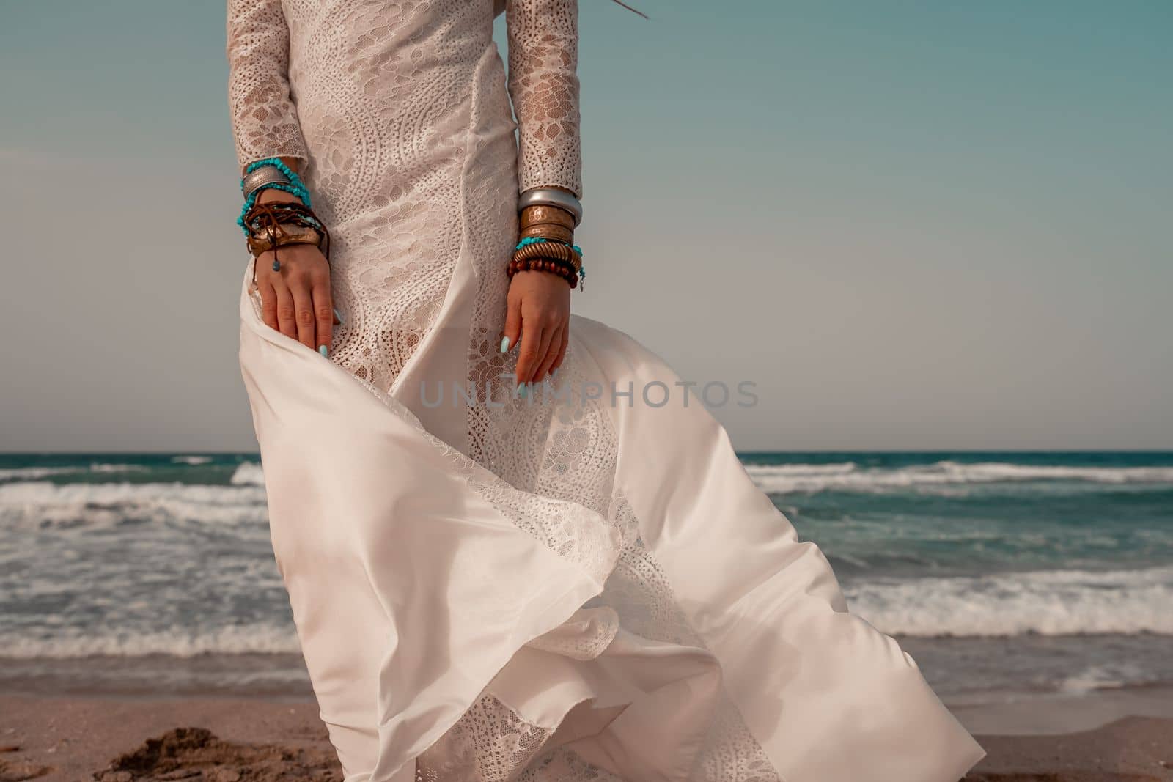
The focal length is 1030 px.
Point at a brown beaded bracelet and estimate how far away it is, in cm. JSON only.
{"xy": [545, 267], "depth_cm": 110.7}
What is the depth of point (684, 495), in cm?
113.9
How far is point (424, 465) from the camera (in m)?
0.96
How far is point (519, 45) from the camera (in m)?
1.20
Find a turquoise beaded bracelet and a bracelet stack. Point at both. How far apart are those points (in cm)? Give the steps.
Turquoise beaded bracelet: at (275, 185), depth ≈ 106.6 cm
Bracelet stack: at (278, 213), depth ≈ 104.7 cm
Offset across the image ≈ 3.3 cm
Depth offset = 106.6 - 104.7 = 1.9 cm
Distance = √(offset across the image² + depth offset²) = √(3.3² + 1.9²) = 3.8 cm
